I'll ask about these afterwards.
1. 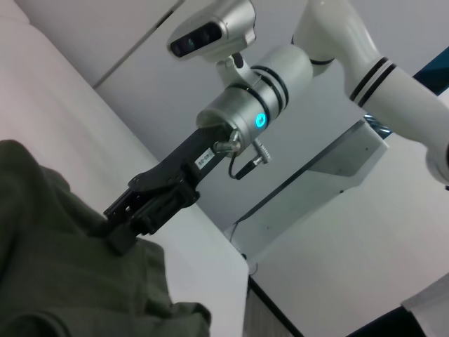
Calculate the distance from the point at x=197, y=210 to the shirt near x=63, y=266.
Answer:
roughly 480 mm
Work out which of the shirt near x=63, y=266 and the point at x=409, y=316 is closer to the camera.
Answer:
I'd say the shirt near x=63, y=266.
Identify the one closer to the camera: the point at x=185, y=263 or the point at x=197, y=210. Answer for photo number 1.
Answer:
The point at x=185, y=263 is closer to the camera.
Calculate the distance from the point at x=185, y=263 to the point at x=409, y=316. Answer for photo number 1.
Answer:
Best guess: 886 mm.
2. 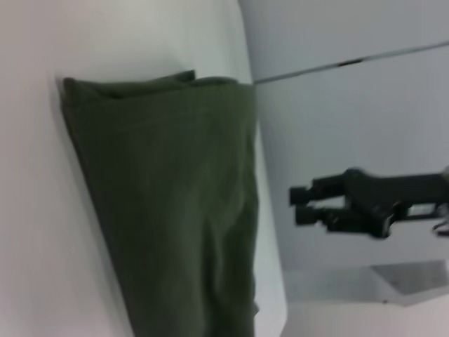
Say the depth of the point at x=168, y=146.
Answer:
267 mm, roughly.
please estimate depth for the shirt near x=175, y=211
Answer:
Roughly 267 mm from the viewpoint.
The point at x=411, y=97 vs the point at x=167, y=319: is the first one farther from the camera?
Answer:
Yes.
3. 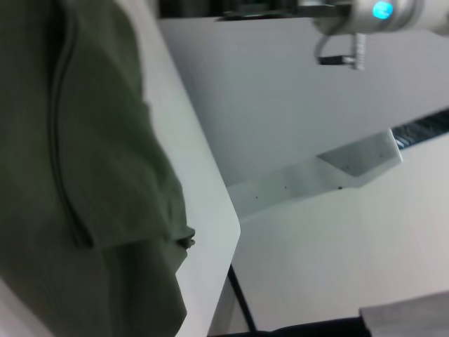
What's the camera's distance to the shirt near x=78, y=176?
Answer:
It's 240 mm away.
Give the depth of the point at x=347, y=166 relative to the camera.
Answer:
That's 2009 mm.
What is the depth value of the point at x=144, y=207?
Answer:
270 mm, roughly.
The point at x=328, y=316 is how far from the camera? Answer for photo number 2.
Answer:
2543 mm from the camera.
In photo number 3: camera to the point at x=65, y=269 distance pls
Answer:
Looks like 228 mm.
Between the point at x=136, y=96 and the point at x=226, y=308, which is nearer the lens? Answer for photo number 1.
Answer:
It's the point at x=226, y=308.
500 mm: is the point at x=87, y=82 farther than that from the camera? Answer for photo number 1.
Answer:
Yes.
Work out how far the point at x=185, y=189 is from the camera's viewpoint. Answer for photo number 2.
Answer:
The point at x=185, y=189 sits about 279 mm away.
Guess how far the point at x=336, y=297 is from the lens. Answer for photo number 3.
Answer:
Somewhere near 2720 mm.
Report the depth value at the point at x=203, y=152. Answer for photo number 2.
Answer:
The depth is 302 mm.
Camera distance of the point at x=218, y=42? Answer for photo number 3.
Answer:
I'd estimate 733 mm.
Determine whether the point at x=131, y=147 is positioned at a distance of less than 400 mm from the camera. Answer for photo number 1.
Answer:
No.
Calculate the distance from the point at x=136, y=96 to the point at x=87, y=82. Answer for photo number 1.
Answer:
97 mm
